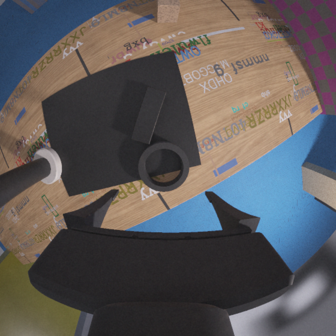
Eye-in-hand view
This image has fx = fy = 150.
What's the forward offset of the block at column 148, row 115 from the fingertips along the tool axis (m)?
0.109 m
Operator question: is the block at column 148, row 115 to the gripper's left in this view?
yes
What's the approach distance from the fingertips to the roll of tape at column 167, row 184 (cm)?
12.1 cm
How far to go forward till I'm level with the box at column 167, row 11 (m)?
0.092 m
